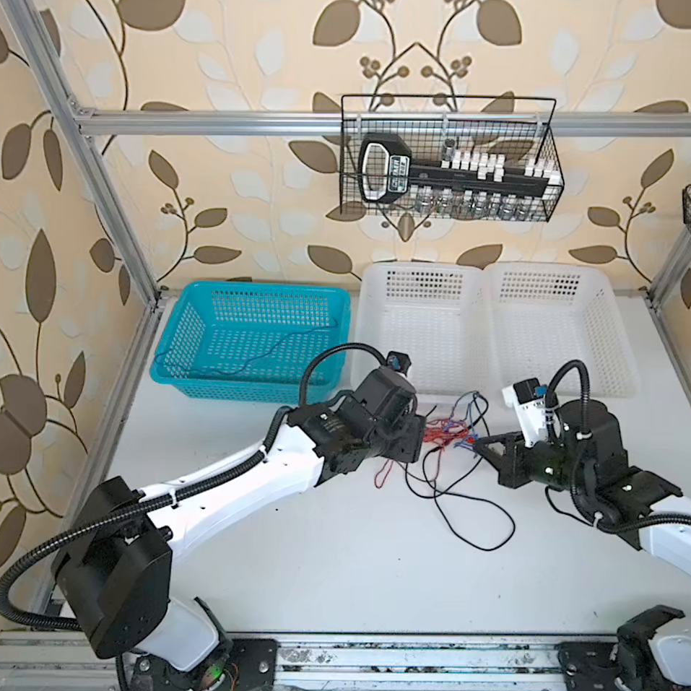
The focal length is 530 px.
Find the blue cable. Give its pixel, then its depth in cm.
(287, 340), 114.3 cm
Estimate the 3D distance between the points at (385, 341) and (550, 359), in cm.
34.6
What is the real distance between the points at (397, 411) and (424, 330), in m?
0.539
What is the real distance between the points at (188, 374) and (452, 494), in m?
0.566
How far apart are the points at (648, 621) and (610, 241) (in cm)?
75.9
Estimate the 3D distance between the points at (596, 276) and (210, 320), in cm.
82.8
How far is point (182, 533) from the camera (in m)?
0.444
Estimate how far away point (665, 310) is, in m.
1.251
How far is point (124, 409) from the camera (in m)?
1.057
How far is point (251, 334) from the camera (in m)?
1.147
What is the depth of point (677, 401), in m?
1.053
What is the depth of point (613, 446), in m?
0.635
